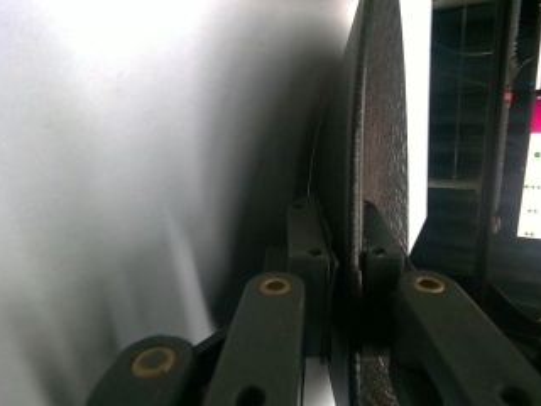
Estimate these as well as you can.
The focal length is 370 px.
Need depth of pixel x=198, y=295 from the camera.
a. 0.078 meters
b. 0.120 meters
b
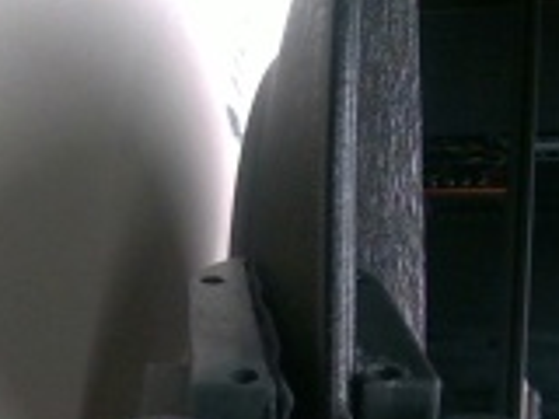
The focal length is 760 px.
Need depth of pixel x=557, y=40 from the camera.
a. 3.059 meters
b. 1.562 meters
b
